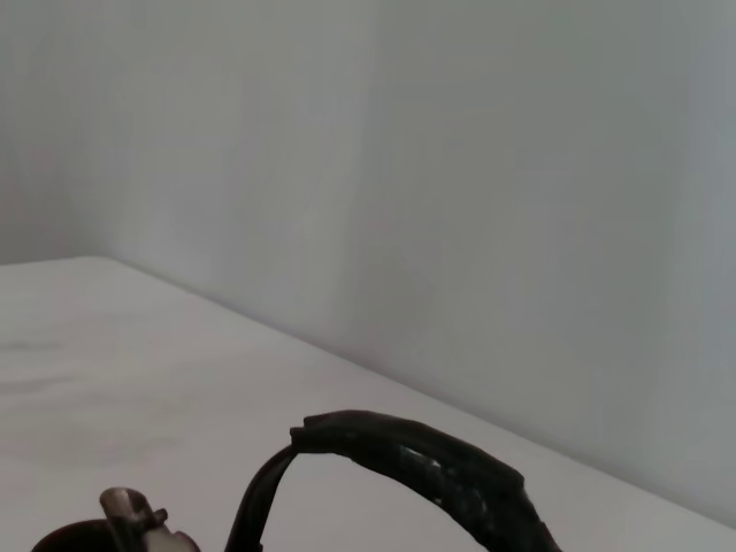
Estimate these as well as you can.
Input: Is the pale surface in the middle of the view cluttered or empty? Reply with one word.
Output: Empty
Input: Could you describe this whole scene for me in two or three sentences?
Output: A pale, mostly empty surface stretches back to plain, light grey upright walls or panels. At the bottom edge, a dark strap-like or handle-like object arches into view, with a small brownish metallic-looking piece beside a dark rounded shape to its left. The picture is soft and slightly blurry, with faint shadows on the left of the surface.
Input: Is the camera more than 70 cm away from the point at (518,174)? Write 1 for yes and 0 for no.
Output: 0
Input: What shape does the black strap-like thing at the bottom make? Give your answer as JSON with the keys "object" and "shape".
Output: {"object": "black strap-like thing", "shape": "arch"}
